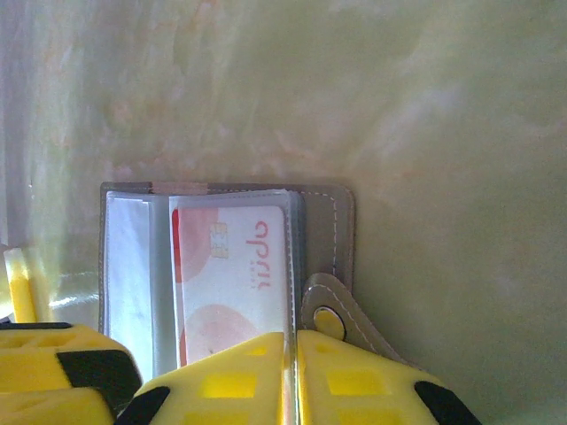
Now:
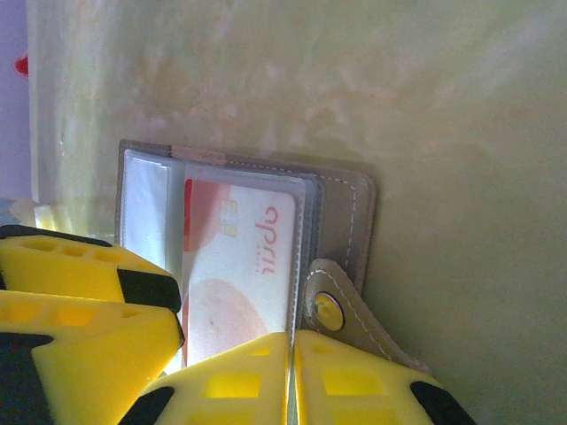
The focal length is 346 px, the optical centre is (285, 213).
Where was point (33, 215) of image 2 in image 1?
[3, 260]
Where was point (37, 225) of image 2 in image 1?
[7, 269]
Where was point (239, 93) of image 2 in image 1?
[196, 148]
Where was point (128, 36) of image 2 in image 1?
[94, 90]
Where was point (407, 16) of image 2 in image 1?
[322, 93]
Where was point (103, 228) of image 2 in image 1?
[76, 270]
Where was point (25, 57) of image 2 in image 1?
out of view
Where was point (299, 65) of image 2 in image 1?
[244, 127]
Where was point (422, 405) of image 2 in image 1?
on the gripper
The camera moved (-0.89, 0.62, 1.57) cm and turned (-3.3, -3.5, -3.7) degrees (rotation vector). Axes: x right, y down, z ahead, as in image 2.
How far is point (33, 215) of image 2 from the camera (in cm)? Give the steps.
In image 1: (3, 260)
Lens distortion: small
With the camera's turn undone = (3, 260) rotated by (3.3, 3.5, 3.7) degrees = (36, 221)
Shift in y = 221 - 215 = 6 px, too small to triangulate
Depth ≈ 35.6 cm
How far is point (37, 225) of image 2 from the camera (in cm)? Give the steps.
In image 1: (7, 269)
Lens distortion: small
With the camera's turn undone = (7, 269) rotated by (3.3, 3.5, 3.7) degrees = (39, 230)
Shift in y = 230 - 225 = 5 px, too small to triangulate
Depth ≈ 35.0 cm
